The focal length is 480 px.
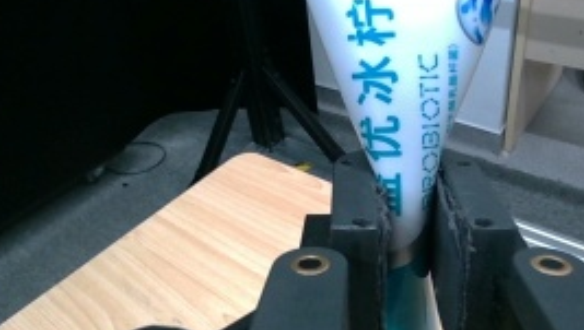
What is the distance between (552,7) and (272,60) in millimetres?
830

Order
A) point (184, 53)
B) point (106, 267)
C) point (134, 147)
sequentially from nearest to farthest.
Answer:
point (106, 267) → point (184, 53) → point (134, 147)

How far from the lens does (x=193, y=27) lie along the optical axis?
1.659m

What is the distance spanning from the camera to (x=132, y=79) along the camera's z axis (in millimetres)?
1584

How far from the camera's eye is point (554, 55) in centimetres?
117.8

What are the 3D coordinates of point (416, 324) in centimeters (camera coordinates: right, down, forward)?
(2.7, 3.5, 10.1)

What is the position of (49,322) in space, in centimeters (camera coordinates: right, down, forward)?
(-20.5, 13.5, 44.1)

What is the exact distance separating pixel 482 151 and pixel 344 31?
1.486 meters

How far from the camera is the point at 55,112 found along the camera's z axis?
4.778 feet

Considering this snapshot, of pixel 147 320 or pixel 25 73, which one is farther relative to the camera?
pixel 25 73

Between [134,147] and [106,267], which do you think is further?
[134,147]

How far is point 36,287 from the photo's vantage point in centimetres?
136.9

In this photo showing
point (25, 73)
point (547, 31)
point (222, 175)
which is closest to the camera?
point (222, 175)

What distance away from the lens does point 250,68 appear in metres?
1.487

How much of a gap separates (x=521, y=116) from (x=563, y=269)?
4.989 feet

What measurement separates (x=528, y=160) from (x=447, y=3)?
1473mm

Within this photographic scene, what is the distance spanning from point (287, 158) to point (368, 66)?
1546mm

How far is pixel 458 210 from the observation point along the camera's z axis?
0.079 metres

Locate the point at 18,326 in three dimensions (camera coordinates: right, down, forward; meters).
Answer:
(-0.231, 0.139, 0.444)

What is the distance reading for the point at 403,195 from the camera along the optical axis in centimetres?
8.9

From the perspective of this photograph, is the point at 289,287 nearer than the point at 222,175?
Yes

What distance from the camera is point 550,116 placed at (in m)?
1.519

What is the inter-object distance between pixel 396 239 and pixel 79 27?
1496 millimetres
